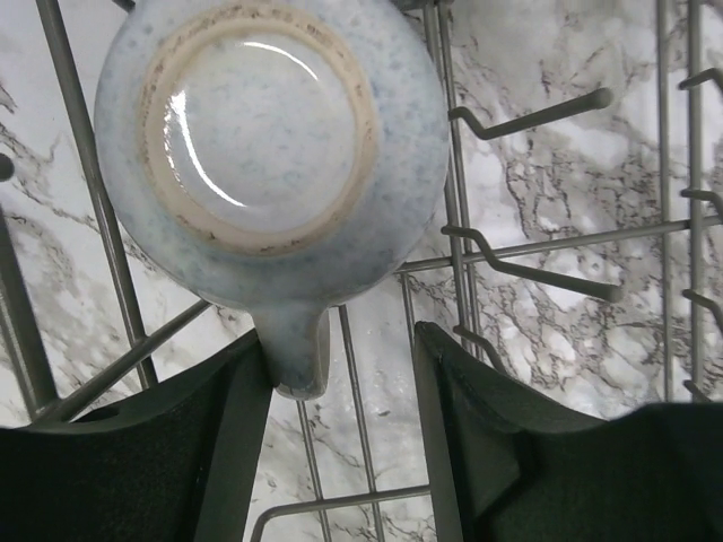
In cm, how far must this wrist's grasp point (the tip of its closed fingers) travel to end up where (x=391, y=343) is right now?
8.5

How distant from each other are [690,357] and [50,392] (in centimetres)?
28.4

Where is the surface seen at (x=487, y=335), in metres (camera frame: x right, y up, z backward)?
(0.063, -0.031, -0.230)

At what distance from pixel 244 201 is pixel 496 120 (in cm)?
15.6

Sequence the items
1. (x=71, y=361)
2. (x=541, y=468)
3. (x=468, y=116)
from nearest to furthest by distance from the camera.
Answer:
(x=541, y=468) < (x=468, y=116) < (x=71, y=361)

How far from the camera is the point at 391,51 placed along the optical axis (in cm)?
9.5

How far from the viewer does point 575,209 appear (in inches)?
8.69

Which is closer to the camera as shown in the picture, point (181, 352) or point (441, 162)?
point (441, 162)

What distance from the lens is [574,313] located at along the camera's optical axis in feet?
0.757

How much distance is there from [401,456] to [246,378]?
0.525 ft

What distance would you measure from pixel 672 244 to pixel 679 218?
0.044 ft

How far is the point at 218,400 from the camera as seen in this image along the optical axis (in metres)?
0.090

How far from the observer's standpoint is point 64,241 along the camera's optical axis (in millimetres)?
215

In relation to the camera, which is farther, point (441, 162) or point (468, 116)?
point (468, 116)

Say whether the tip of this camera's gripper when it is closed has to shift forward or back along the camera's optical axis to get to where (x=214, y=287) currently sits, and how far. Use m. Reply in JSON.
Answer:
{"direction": "back", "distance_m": 0.043}

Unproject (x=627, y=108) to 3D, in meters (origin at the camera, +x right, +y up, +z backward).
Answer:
(0.127, 0.081, -0.212)

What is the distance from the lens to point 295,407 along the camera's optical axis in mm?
235

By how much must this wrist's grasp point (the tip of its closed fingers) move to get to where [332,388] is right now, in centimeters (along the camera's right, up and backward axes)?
(-1.0, -4.1, -8.5)

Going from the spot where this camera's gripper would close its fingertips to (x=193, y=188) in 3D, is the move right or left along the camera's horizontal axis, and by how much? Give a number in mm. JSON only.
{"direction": "left", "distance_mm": 31}

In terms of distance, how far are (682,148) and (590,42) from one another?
0.070m

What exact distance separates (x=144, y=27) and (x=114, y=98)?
1.6cm

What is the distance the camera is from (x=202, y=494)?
0.080 meters

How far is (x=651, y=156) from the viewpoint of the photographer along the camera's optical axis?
0.712 ft

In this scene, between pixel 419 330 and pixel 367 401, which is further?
pixel 367 401

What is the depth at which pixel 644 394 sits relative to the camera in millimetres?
242

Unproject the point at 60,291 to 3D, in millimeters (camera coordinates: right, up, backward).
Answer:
(-153, -7, -220)

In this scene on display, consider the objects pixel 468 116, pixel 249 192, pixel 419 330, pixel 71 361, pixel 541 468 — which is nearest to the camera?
pixel 541 468
